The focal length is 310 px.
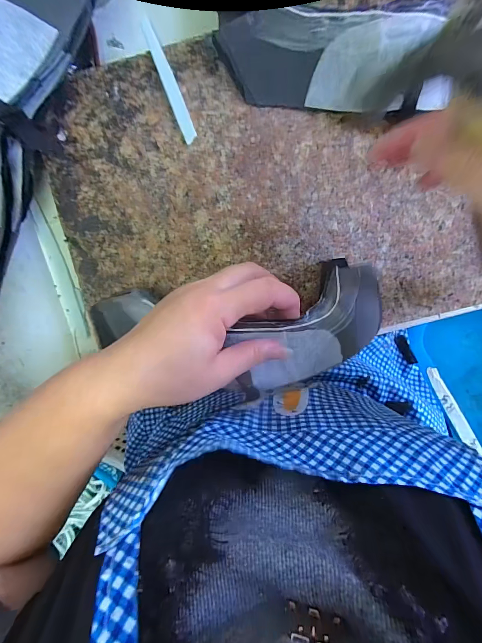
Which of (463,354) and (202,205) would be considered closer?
(202,205)

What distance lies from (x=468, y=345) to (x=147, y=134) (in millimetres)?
647

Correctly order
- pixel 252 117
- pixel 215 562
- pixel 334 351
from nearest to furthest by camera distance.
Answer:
1. pixel 215 562
2. pixel 334 351
3. pixel 252 117

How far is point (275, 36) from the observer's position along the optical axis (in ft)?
0.836

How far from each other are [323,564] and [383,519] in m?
0.038

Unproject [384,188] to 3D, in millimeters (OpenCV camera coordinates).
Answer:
(133, -123, 285)

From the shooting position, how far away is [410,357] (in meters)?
0.408

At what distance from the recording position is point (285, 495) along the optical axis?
0.175m

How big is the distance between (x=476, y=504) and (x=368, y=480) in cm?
5.4

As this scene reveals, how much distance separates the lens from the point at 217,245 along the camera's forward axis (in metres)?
0.295

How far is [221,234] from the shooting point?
29.3 centimetres

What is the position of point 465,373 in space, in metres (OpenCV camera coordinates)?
(0.442, 0.103, 0.605)

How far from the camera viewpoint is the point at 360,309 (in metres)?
0.259

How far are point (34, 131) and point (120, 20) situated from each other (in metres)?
0.171

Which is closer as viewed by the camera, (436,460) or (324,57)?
(436,460)

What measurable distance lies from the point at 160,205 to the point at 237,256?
87 millimetres

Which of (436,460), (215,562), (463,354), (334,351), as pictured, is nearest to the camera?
(215,562)

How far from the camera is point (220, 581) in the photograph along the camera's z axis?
0.145 meters

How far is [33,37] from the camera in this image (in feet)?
0.720

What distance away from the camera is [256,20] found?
0.253 m

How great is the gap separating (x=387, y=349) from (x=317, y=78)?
0.310m

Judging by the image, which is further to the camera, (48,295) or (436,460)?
(48,295)

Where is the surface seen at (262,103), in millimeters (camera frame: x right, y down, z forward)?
(19, -198, 280)
